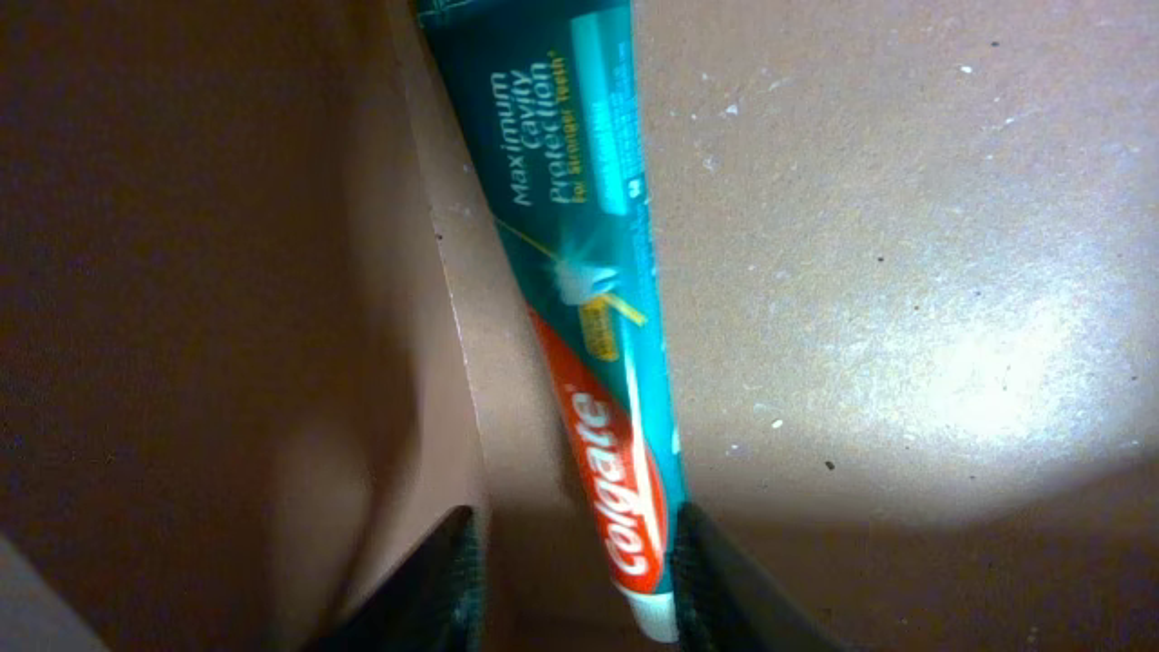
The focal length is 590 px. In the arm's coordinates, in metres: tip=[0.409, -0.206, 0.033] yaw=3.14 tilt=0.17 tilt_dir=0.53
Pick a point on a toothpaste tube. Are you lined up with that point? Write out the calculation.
Toothpaste tube: at (533, 55)
Going straight down, the gripper lands at: (590, 459)
Gap right in the picture ≈ -0.009 m
Gap up in the picture ≈ 0.069 m
Picture right, in the arm's axes = (cos(yaw), sin(yaw)) = (cos(3.14), sin(3.14)) = (-1.000, 0.002)
Picture up, in the arm's axes = (-sin(yaw), cos(yaw)) = (-0.002, -1.000)
Move = gap right · picture right + gap up · picture up = -0.009 · (-1.000, 0.002) + 0.069 · (-0.002, -1.000) = (0.009, -0.069) m
Goal = tip + move = (0.409, -0.206) + (0.009, -0.069) = (0.418, -0.275) m
Length of the move = √(0.009² + (-0.069)²) = 0.070 m
Lined up (within 0.02 m)? 0.070 ≥ 0.02, so no
